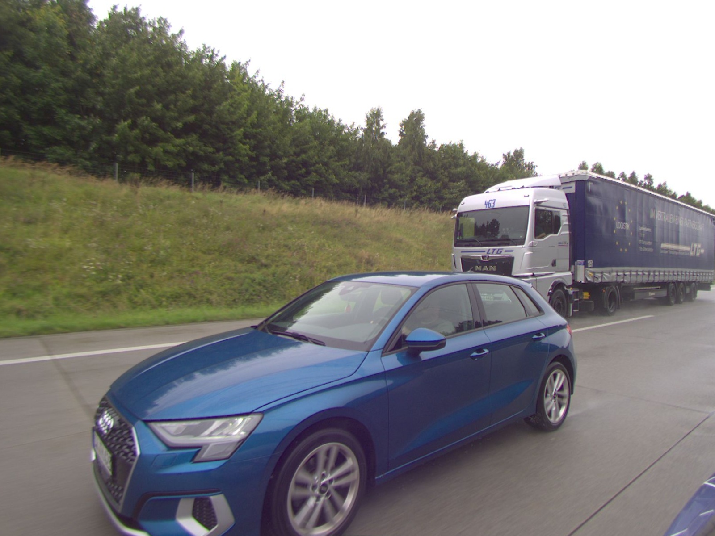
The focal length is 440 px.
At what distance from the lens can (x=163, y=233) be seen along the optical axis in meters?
18.7

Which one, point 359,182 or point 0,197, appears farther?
point 359,182

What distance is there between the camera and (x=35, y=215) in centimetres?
1640

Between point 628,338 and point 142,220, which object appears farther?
point 142,220

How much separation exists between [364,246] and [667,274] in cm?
1442

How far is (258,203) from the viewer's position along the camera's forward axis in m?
25.8

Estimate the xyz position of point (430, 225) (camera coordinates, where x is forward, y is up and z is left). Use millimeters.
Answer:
(34974, 3254, -5807)

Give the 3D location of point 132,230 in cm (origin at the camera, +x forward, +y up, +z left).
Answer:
(1755, 143, 884)

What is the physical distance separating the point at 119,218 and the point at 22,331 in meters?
8.73

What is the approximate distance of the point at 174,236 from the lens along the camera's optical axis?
1828cm

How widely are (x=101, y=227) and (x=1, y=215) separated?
119 inches

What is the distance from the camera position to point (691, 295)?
18.7 metres

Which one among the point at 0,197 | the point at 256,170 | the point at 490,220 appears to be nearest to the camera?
the point at 490,220

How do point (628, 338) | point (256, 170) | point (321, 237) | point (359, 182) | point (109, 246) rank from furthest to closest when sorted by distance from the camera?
point (359, 182) > point (256, 170) > point (321, 237) > point (109, 246) > point (628, 338)

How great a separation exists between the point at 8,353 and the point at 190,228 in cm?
1242

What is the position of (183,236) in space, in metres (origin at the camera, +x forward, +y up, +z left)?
(18.39, 1.23, 7.17)

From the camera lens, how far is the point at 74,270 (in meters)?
14.0

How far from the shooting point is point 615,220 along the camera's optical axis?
1337 centimetres

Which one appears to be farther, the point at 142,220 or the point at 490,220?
the point at 142,220

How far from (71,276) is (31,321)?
2678 millimetres

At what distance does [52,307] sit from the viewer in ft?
39.9

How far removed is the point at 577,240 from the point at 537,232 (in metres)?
2.72

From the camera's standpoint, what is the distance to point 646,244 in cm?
1520
